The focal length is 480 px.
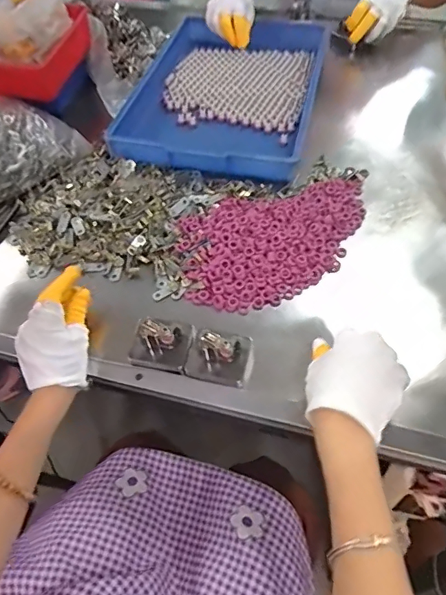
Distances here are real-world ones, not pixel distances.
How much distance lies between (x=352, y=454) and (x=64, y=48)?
2.368 feet

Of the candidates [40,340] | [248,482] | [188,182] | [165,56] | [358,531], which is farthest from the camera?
[165,56]

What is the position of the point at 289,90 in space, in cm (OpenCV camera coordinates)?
(11.2, -34.9, 80.9)

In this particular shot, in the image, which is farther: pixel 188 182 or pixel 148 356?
pixel 188 182

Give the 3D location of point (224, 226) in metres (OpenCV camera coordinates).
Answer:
(0.002, -0.089, 0.602)

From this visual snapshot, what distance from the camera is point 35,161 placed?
71.0 centimetres

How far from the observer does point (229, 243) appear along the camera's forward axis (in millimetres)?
592

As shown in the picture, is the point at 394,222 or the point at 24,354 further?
the point at 394,222

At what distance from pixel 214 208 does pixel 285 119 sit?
0.237m

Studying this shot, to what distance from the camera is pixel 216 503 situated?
589 millimetres

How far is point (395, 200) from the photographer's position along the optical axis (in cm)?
66.7

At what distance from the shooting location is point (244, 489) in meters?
0.592

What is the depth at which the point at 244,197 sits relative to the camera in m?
0.650

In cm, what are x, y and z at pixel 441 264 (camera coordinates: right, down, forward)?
(27.2, -4.1, 60.5)

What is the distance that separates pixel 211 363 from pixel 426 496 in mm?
289

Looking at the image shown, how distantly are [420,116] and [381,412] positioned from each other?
93.4 cm

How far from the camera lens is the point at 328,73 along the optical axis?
958 millimetres

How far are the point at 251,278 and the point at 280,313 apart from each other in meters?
0.053

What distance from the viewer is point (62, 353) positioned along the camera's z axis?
504mm

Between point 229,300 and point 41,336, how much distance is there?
21.1 centimetres

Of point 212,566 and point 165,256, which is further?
point 165,256

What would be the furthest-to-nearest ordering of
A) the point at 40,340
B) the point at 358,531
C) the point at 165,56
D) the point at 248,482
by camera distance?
1. the point at 165,56
2. the point at 248,482
3. the point at 40,340
4. the point at 358,531

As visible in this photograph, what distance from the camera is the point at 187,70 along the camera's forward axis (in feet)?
2.815
